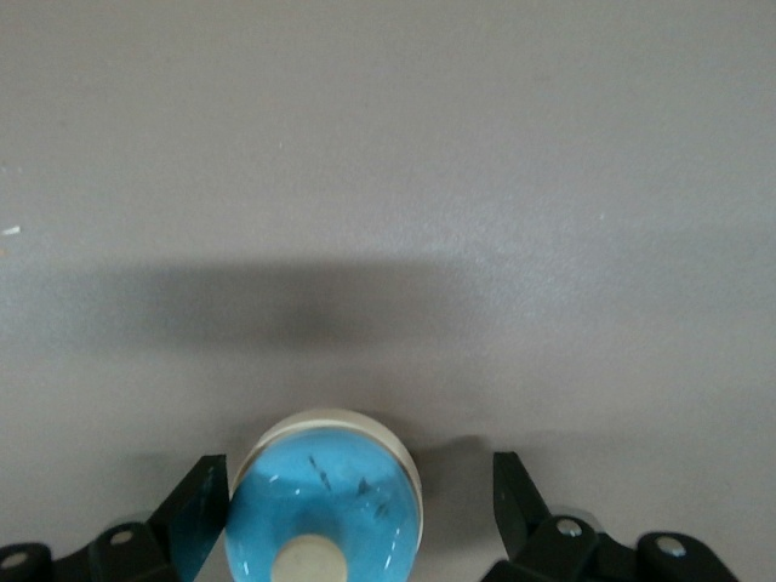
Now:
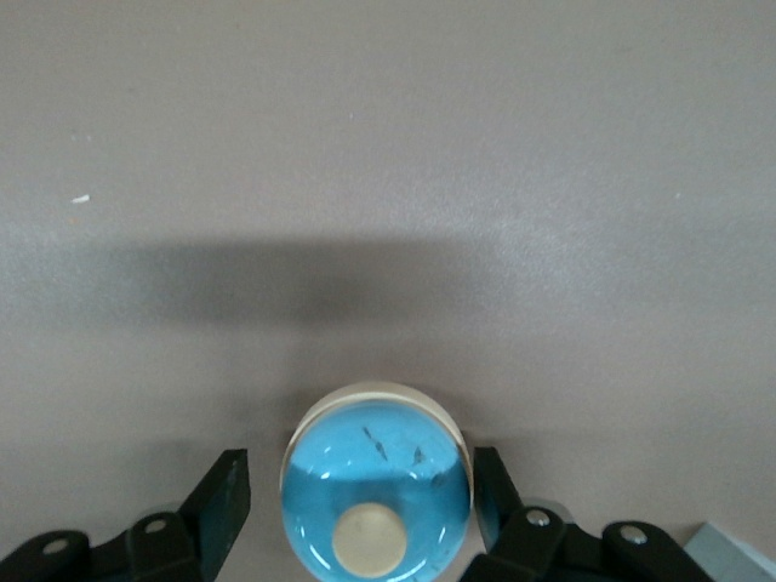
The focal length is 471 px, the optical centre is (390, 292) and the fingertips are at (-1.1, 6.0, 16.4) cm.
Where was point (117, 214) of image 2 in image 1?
[49, 244]
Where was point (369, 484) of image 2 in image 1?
[311, 515]
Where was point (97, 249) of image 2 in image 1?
[28, 280]
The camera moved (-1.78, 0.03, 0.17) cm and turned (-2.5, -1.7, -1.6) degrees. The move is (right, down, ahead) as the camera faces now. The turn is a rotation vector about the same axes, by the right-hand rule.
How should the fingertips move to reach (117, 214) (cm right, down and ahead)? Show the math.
Same point in image 1: (49, 244)
Lens distortion: small
Corrected for the turn = (49, 244) rotated by (2.5, 1.7, 1.6) degrees = (70, 215)
Parallax in x = 70 − 117 = -47 px
Pixels from centre = 70 − 390 = -320 px
Depth = (focal length × move right − pixels from centre × move ahead) ÷ parallax = (471 × (-1.78) − (-320) × 0.17) ÷ (-47) = (-838.38 − (-54.4)) ÷ (-47) = -783.98 ÷ (-47) = 16.7 cm
Right of the camera = (x − centre x) × depth ÷ focal length = (117 − 390) × 16.7 ÷ 471 = -9.7 cm
Down from the camera = (y − centre y) × depth ÷ focal length = (214 − 292) × 16.7 ÷ 471 = -2.8 cm
From the fingertips = (right, down, depth) − fingertips = (-9.7, -2.8, 16.7) − (-1.1, 6.0, 16.4) = (-8.6, -8.8, 0.3) cm
Is that point where the fingertips would close? no
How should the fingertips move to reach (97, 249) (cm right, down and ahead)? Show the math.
Same point in image 1: (28, 280)
Lens distortion: small
Corrected for the turn = (28, 280) rotated by (2.5, 1.7, 1.6) degrees = (50, 250)
Parallax in x = 50 − 97 = -47 px
Pixels from centre = 50 − 390 = -340 px
Depth = (focal length × move right − pixels from centre × move ahead) ÷ parallax = (471 × (-1.78) − (-340) × 0.17) ÷ (-47) = (-838.38 − (-57.8)) ÷ (-47) = -780.58 ÷ (-47) = 16.6 cm
Right of the camera ≈ -10.5 cm
Down from the camera ≈ -1.6 cm
From the fingertips = (right, down, depth) − fingertips = (-10.5, -1.6, 16.6) − (-1.1, 6.0, 16.4) = (-9.4, -7.6, 0.2) cm
Is that point where the fingertips would close? no
